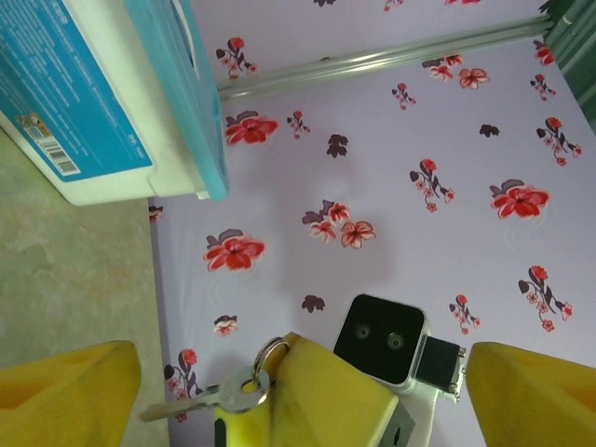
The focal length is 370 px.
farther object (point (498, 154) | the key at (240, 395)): point (498, 154)
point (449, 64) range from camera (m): 0.843
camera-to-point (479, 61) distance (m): 0.842
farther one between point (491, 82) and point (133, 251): point (491, 82)
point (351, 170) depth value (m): 0.771
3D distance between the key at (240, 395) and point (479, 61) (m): 0.957
